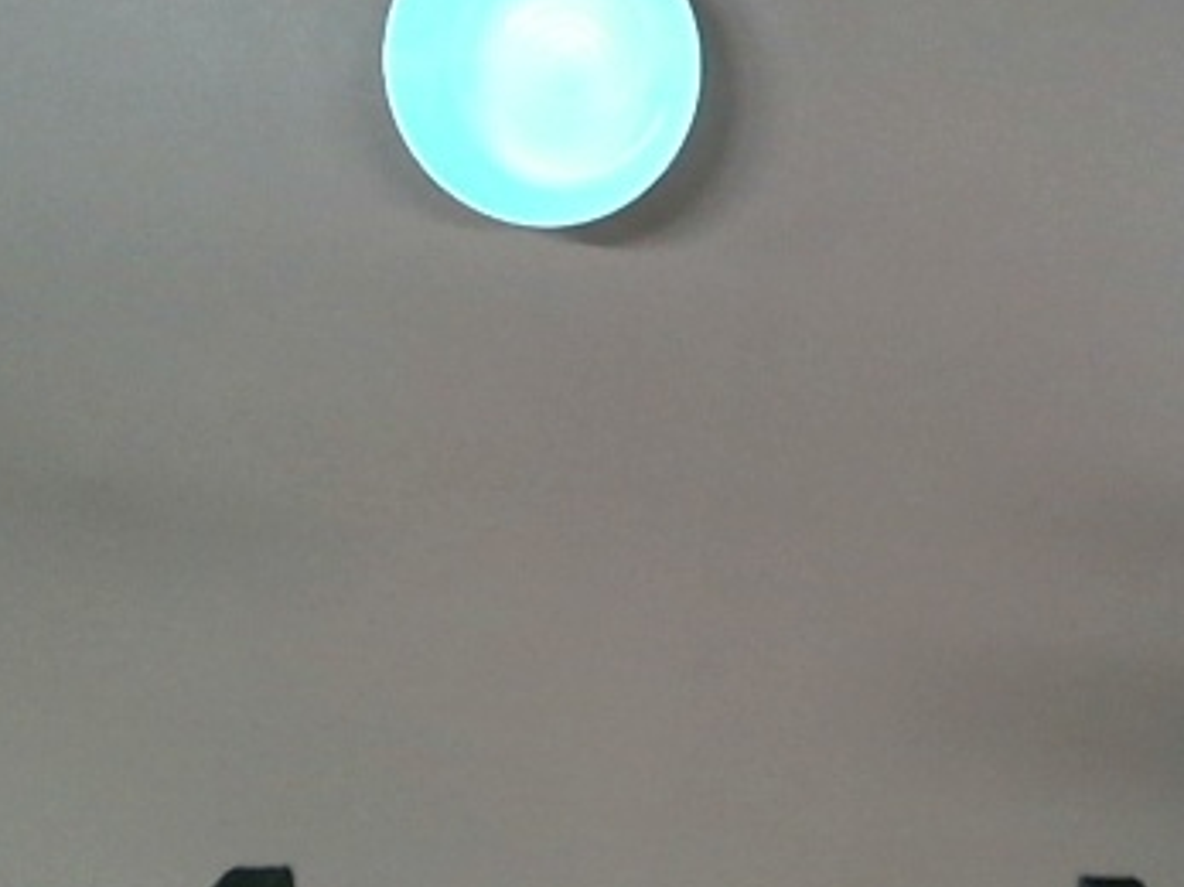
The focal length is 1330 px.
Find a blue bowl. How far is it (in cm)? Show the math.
Position in the image: (540, 28)
Edges: (383, 63), (701, 63)
Apparent size = 701 - 383 = 318 px
Physical size: about 12.1 cm
Depth = focal length * physical size / apparent size = 1330 * 12.1 / 318 = 50.6 cm
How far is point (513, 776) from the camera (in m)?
0.60
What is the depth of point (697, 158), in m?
0.54
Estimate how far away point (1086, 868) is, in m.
0.60
